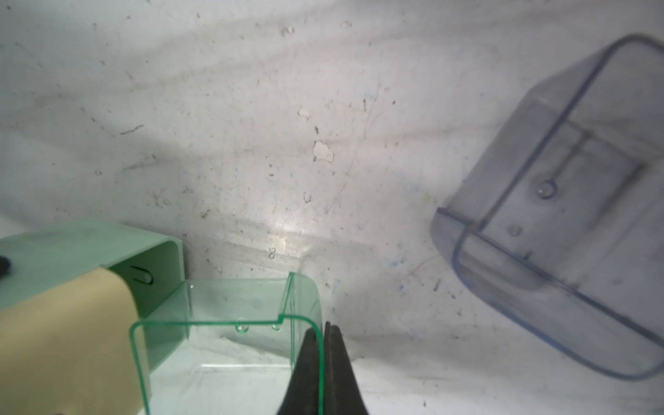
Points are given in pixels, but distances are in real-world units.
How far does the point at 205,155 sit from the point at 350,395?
0.099 metres

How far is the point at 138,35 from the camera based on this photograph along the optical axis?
3.84 inches

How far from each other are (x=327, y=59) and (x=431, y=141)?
4.7 cm

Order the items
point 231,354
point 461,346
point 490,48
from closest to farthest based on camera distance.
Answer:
1. point 490,48
2. point 461,346
3. point 231,354

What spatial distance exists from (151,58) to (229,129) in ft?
0.143

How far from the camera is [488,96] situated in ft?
0.257

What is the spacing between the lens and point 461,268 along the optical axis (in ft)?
0.300

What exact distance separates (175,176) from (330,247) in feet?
0.253

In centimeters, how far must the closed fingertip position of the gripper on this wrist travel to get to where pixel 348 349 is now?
2.1

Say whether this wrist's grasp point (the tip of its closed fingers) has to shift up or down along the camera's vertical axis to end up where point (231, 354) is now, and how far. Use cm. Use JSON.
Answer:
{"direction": "down", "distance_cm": 2.1}

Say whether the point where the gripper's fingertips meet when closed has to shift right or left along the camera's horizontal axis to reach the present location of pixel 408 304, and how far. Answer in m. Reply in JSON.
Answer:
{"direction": "right", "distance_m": 0.036}

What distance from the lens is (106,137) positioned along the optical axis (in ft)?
0.363

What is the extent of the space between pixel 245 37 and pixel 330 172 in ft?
0.192

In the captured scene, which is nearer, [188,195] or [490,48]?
[490,48]

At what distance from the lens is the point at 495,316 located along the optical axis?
9.3cm

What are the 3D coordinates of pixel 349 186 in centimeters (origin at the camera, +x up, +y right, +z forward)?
(0.8, 1.1, 9.3)

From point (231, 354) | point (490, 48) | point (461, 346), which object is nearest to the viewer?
point (490, 48)

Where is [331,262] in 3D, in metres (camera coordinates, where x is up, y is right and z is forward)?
(-0.022, 0.004, 0.102)

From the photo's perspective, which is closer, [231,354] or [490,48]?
[490,48]

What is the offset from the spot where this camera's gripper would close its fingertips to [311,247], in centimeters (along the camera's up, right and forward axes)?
(3.4, -0.5, 0.7)

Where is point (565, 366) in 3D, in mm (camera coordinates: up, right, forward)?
(-58, 96, 91)

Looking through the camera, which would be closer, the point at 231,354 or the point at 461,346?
the point at 461,346

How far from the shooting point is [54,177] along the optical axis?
12.2 centimetres

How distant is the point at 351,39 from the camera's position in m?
0.083

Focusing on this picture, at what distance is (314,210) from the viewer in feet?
0.322

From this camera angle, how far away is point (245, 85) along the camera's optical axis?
0.306 ft

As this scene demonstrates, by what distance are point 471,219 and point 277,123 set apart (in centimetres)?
8.2
